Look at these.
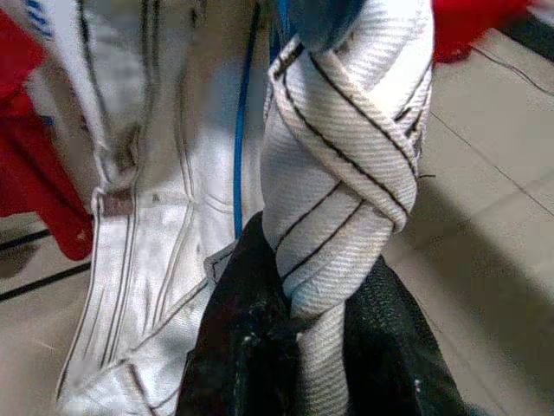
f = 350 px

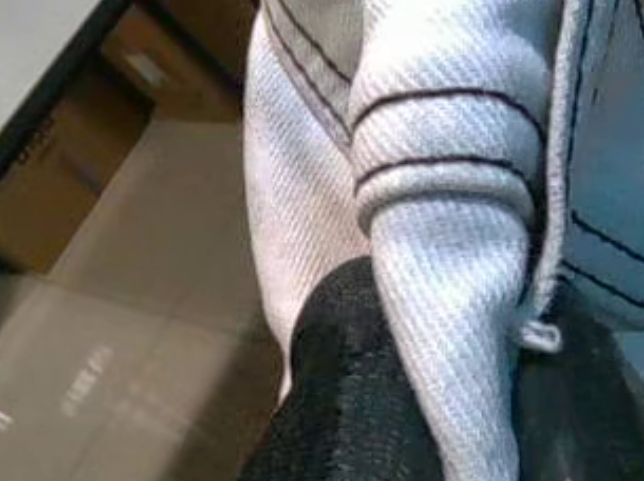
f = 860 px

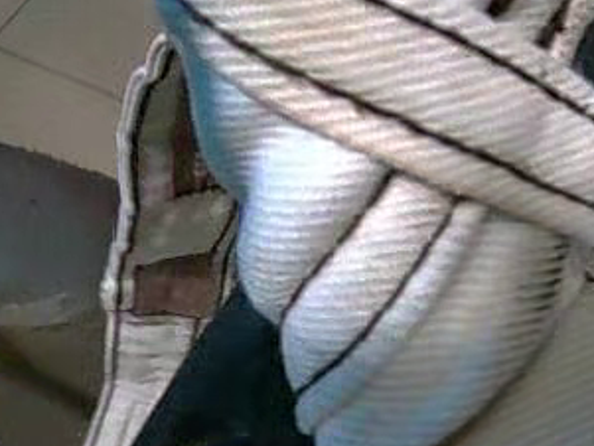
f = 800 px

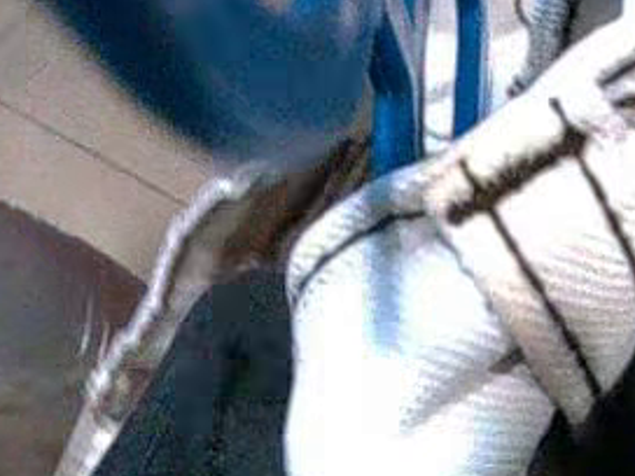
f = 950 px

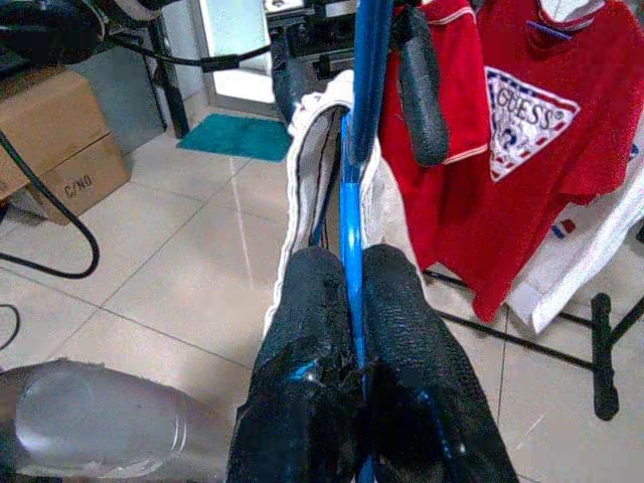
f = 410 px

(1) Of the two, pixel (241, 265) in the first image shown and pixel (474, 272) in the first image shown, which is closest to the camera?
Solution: pixel (241, 265) in the first image shown
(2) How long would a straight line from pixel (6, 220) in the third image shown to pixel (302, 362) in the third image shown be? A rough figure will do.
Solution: 16 in
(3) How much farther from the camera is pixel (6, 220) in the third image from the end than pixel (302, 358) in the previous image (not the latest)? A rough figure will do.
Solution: 14 in
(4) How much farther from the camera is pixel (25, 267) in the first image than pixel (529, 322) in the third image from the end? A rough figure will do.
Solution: 31 in
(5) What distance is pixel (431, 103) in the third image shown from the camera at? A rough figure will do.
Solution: 2 in
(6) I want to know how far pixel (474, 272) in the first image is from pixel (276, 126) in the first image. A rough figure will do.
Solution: 37 in
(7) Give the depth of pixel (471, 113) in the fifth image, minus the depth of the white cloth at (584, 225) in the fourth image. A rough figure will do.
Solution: 25 in
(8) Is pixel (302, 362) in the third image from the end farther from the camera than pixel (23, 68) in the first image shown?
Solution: no
